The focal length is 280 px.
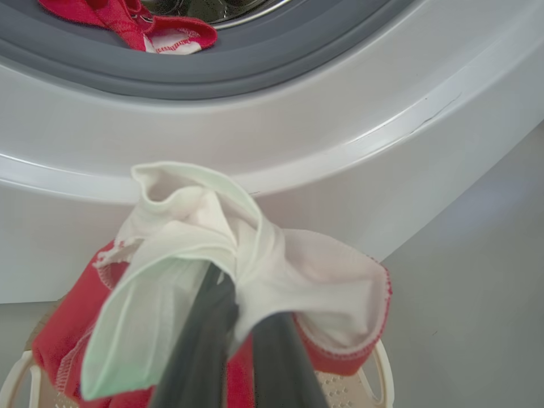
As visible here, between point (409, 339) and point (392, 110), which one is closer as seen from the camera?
point (392, 110)

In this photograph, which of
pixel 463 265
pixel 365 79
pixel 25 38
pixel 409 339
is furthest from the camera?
pixel 463 265

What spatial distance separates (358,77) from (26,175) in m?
0.218

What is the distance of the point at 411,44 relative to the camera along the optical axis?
16.3 cm

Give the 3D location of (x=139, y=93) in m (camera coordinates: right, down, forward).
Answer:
(-0.074, -0.062, 0.146)

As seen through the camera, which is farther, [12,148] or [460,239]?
[460,239]

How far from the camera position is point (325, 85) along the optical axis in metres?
0.173

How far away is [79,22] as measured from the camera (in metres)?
0.141

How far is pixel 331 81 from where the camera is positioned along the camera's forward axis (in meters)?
0.172

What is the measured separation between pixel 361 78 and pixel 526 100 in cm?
11.8

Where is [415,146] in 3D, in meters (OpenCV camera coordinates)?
(0.104, -0.042, 0.209)

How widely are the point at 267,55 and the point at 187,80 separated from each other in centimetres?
4.6

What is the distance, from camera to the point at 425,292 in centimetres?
47.8

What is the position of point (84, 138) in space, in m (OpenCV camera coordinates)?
(-0.115, -0.040, 0.158)

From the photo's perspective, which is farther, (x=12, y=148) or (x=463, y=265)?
(x=463, y=265)

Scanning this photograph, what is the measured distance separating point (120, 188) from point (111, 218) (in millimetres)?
25

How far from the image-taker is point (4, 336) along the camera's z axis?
10.87 inches

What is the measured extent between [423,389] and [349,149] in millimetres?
358

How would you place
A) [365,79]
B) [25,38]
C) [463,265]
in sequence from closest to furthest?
[25,38], [365,79], [463,265]

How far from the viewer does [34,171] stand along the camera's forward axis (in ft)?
0.529

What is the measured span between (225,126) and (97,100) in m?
0.076

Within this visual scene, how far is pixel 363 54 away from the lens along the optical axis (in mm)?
163

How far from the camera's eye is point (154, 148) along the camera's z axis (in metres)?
0.177
